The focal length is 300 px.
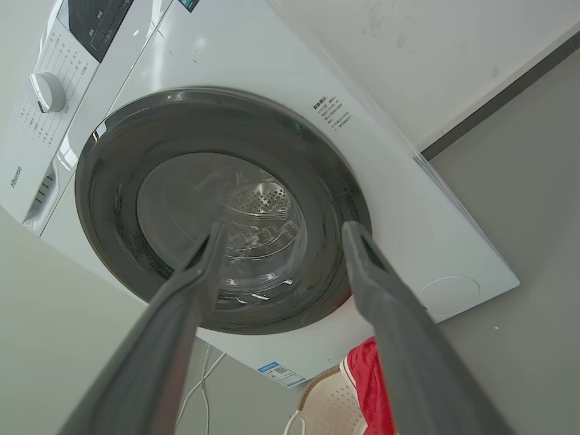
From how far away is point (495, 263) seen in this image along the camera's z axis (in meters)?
0.522

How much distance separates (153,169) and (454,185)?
0.808m

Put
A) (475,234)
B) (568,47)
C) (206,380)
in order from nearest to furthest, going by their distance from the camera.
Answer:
(475,234) → (568,47) → (206,380)

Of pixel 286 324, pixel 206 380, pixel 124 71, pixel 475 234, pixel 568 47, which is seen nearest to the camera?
pixel 124 71

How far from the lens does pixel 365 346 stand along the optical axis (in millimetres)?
541

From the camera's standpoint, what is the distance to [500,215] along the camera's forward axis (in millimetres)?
704

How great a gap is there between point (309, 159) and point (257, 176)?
0.138m

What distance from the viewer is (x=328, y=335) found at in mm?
663

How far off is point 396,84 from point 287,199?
0.628m

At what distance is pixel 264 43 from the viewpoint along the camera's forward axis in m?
0.356

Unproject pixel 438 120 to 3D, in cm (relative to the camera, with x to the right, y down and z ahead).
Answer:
(47.4, -31.1, 96.4)

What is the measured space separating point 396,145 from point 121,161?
0.397 m

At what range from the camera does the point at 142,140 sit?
410mm

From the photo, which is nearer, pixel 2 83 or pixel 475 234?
pixel 475 234

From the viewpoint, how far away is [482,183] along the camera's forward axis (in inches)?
31.88

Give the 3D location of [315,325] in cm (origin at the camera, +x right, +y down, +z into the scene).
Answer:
(5.4, 23.3, 64.7)

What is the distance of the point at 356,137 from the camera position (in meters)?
0.411

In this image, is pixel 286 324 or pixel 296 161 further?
pixel 286 324

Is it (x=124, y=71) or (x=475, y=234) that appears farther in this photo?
(x=475, y=234)

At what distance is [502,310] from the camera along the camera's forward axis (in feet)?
1.877

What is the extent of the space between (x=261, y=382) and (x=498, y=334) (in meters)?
0.720

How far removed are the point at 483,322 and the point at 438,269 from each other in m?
0.168

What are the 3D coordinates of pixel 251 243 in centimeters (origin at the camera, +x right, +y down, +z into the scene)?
(-7.9, 5.1, 60.0)
